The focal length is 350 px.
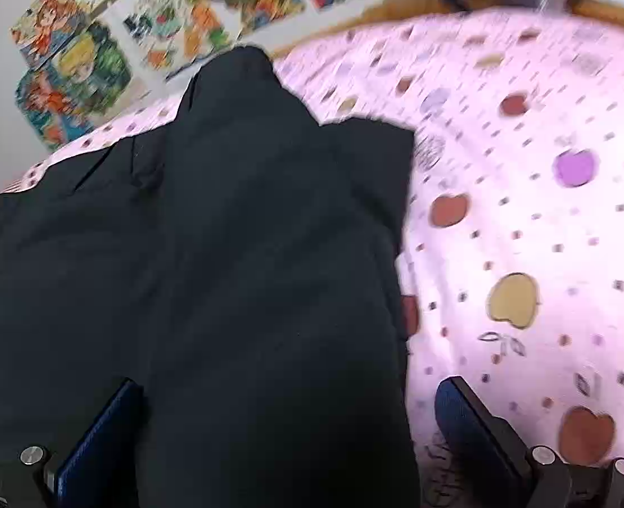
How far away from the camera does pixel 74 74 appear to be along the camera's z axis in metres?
0.885

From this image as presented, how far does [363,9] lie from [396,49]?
0.848 meters

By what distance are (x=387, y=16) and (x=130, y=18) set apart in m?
0.782

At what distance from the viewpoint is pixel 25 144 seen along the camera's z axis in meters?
0.999

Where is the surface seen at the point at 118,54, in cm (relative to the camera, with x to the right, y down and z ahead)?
(-61.7, -67.6, 87.8)

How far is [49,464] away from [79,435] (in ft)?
0.043

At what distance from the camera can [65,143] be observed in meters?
1.034

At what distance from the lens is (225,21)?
865 mm

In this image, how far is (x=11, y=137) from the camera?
96.4 centimetres

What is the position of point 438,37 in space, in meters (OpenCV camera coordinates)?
(0.095, -0.161, 0.209)

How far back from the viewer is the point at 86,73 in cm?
89.2

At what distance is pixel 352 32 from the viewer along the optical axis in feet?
1.286

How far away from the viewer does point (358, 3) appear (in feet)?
2.793

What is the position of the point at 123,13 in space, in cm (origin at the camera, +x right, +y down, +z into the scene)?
(-57.7, -79.1, 79.3)

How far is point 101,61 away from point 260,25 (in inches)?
21.45

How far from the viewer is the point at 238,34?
897mm
